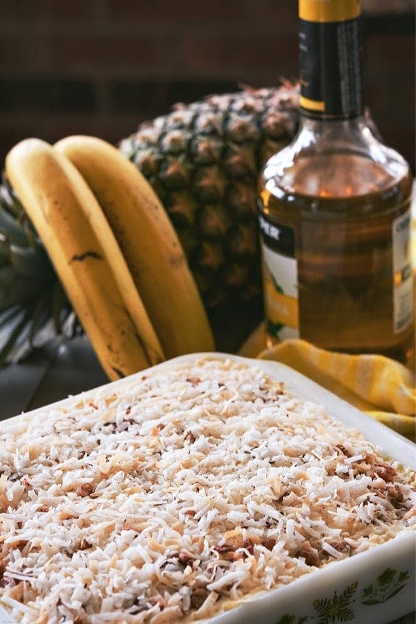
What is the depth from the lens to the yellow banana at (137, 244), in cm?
96.3
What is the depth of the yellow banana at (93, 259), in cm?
94.2
